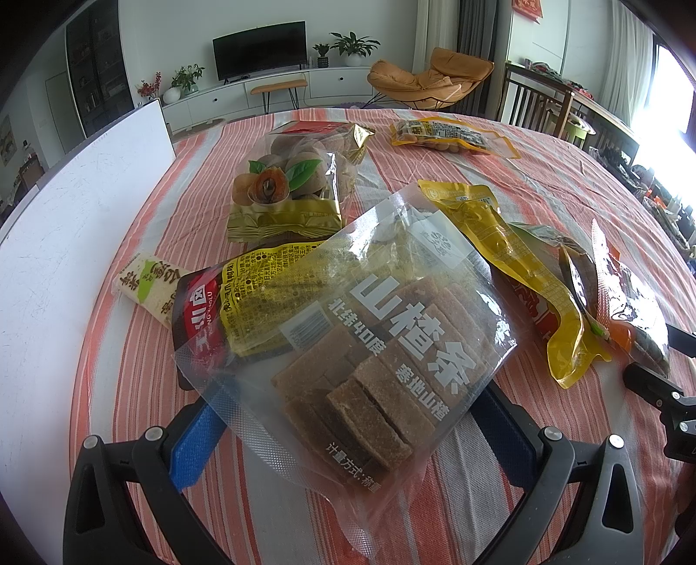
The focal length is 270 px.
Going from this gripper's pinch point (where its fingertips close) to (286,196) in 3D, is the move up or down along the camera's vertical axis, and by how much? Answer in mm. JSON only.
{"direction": "up", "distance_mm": 95}

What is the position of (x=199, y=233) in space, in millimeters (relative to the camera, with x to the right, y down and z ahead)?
(-116, -51, 171)

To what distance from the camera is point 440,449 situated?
0.096 meters

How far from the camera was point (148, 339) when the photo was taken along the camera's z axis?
0.396ft

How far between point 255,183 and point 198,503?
172 millimetres

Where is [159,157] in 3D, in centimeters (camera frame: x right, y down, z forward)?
(-23.4, -17.1, 22.2)

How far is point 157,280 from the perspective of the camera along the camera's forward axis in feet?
0.441

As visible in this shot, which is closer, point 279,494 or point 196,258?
point 279,494

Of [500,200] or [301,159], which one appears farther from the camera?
[500,200]

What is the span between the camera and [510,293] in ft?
0.459

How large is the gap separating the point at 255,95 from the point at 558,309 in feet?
8.845

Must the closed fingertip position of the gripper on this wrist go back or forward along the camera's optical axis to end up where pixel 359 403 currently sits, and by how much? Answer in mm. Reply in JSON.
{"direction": "back", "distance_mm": 53}

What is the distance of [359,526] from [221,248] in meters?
0.173

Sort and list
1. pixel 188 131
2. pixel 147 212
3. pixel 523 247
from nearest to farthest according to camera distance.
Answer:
pixel 523 247 < pixel 147 212 < pixel 188 131

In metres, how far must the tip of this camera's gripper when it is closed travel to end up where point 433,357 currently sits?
0.054

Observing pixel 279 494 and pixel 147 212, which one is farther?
pixel 147 212

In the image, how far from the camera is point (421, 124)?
10.10 inches

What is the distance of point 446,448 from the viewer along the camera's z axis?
96 mm

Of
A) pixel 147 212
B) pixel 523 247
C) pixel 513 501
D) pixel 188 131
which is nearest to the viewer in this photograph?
pixel 513 501

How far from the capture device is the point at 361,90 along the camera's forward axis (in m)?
1.934

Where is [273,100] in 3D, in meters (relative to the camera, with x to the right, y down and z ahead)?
(-0.753, -1.826, 1.851)

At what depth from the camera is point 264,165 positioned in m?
0.147

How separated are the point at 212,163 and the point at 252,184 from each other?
0.165 meters

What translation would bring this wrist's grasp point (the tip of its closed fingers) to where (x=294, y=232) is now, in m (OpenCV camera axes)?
(-0.035, -0.075, 0.017)

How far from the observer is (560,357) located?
0.325ft

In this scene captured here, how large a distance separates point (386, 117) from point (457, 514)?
17.09 inches

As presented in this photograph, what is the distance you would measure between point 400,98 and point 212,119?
1.760 m
